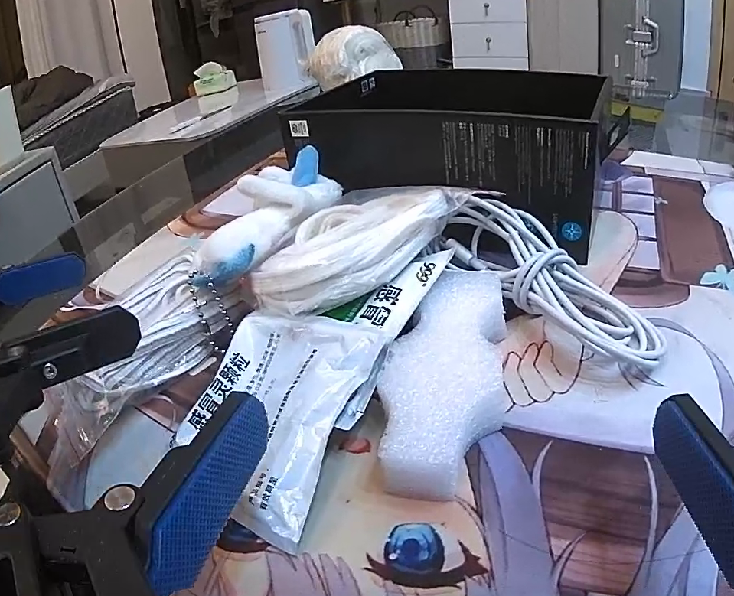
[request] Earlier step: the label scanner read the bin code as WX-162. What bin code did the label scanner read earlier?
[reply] WX-162
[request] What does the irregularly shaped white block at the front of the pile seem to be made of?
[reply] It seems to be made of foam.
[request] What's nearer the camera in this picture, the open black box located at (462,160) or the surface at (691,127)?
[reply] The open black box located at (462,160)
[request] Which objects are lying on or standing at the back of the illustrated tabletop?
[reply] There is an open box, a plush toy, bundles of white cord, a coiled cable, packets with Chinese writing and a piece of packing material.
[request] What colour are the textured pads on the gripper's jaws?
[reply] The pads are blue.
